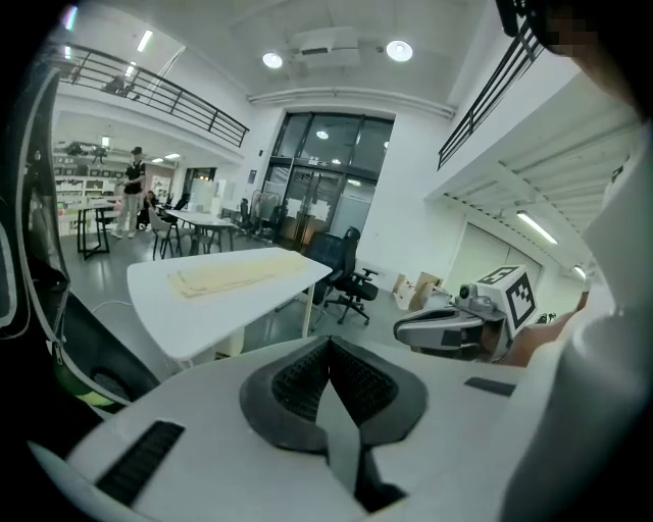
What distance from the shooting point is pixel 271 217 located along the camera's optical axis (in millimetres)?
4180

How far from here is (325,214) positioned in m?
4.260

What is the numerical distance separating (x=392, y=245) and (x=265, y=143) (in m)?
4.975

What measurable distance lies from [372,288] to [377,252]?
5.981 feet

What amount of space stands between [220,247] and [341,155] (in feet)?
12.916

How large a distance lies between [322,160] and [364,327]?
444.0cm

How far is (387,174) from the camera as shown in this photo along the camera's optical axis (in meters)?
3.379

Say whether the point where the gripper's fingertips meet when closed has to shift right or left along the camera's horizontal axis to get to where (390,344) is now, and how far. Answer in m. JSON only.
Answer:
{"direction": "right", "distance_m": 0.782}

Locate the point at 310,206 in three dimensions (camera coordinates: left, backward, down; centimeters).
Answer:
(50.3, -435.6, -155.7)

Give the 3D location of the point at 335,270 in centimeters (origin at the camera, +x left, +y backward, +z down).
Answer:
(-8.3, -176.9, 12.7)

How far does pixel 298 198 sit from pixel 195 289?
443.2cm

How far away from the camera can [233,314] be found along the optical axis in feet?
1.439

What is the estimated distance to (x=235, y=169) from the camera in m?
4.560

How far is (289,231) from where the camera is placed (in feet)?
15.242

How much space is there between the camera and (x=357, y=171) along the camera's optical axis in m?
3.786

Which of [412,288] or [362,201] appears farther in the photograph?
[362,201]

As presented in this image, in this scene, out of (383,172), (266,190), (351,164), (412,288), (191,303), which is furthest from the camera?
(266,190)

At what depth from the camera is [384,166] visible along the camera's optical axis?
132.69 inches

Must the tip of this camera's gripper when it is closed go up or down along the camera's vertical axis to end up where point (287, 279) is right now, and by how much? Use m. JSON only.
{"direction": "down", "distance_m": 0.058}

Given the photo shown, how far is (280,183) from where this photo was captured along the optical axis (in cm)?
454.6

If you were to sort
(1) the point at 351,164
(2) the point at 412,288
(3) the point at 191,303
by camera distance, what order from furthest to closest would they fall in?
(1) the point at 351,164 > (2) the point at 412,288 > (3) the point at 191,303

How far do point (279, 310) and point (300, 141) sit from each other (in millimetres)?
5000

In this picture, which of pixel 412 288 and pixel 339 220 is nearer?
pixel 412 288

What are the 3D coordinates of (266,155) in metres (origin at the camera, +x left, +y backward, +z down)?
(1.970, -4.246, -3.371)

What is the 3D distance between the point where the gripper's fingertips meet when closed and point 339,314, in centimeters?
209.3

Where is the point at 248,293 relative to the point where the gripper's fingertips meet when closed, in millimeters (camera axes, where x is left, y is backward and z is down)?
(333, -476, 84)
